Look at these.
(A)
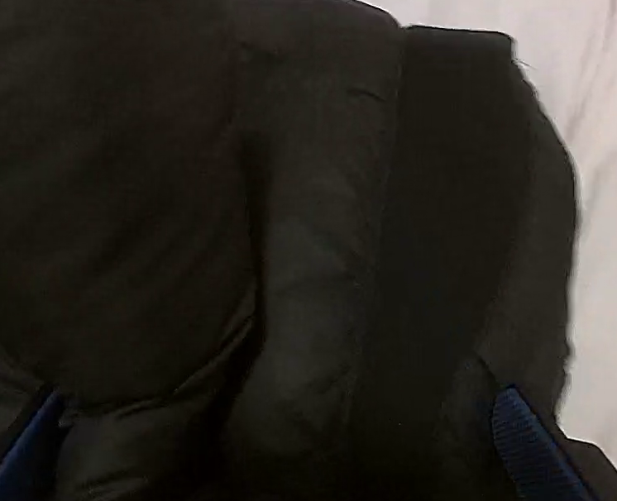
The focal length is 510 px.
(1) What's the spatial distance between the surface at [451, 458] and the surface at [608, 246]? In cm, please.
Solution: 13.9
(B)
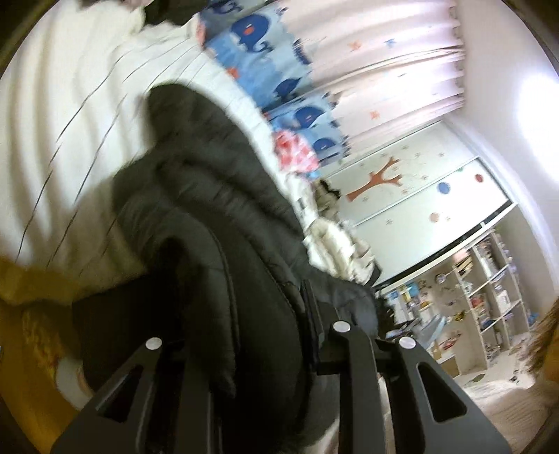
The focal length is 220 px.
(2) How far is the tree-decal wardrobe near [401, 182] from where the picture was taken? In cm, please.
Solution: 175.9
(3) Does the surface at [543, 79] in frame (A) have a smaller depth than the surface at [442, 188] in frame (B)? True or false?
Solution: true
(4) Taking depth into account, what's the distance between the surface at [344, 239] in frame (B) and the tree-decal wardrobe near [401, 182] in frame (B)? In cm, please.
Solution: 119.6
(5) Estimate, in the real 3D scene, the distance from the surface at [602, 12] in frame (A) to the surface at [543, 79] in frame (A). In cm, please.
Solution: 11.0
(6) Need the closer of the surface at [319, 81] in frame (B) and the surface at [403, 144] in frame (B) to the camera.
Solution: surface at [319, 81] in frame (B)
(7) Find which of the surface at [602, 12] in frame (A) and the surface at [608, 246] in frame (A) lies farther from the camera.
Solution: surface at [602, 12] in frame (A)
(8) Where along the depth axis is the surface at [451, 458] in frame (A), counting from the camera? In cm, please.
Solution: 11.2
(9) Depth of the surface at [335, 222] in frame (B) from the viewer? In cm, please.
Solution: 151.0
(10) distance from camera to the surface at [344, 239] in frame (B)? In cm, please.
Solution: 105.6
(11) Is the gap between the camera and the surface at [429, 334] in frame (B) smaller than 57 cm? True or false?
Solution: false
